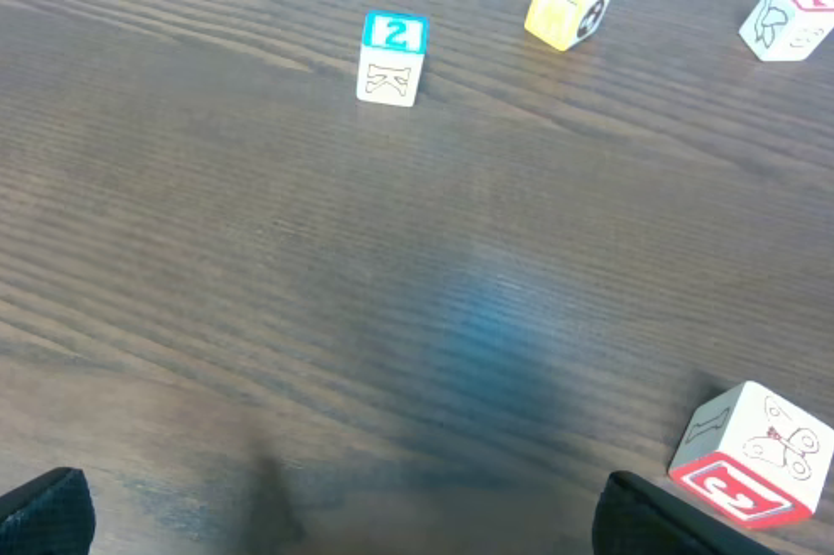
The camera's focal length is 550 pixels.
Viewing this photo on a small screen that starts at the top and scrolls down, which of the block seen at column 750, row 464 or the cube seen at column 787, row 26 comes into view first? the cube
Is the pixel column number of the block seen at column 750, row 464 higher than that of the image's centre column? yes
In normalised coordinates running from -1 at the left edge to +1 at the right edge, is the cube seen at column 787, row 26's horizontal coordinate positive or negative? positive
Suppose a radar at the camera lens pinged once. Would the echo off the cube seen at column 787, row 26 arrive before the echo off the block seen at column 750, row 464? no
